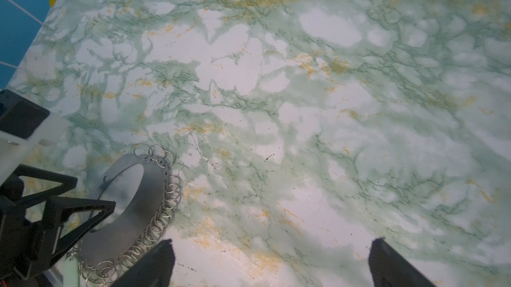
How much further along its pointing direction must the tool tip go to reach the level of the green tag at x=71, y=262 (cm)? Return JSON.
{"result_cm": 12.5}
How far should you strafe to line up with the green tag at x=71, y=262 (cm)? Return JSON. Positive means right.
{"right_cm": -28.5}
